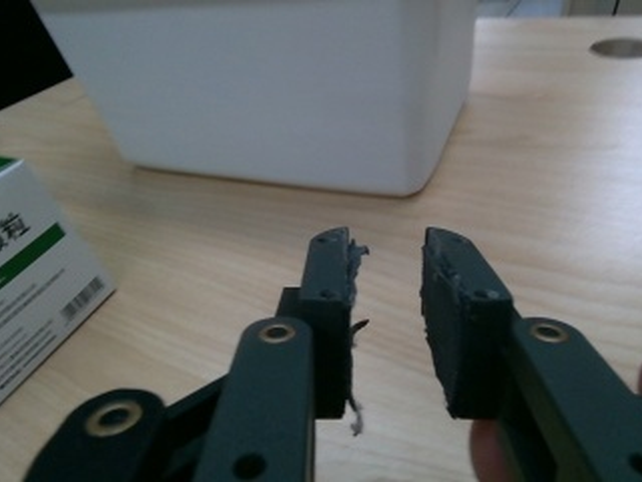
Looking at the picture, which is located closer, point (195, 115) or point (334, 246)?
point (334, 246)

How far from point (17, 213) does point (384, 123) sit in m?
0.154

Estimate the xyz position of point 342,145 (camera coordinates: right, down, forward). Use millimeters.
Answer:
(11, -49, 222)

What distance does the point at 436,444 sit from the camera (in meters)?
0.135

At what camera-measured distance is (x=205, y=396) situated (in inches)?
2.78

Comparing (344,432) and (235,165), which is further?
(235,165)

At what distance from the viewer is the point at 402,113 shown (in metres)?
0.197

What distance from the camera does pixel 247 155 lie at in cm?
25.4

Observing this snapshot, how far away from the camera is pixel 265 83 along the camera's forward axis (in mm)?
214

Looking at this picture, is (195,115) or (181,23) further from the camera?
(195,115)

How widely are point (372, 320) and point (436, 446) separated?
56 mm

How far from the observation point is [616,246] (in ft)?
0.595

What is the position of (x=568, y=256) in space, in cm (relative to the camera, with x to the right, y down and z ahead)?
(10.8, 0.7, 18.2)

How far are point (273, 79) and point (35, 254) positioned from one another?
0.127 metres

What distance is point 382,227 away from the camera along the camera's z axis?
22.0cm

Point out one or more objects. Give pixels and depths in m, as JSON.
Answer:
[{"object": "round black grommet", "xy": [624, 49], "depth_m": 0.337}]

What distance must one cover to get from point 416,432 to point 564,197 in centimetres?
14.4

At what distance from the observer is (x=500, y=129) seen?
27.3 cm
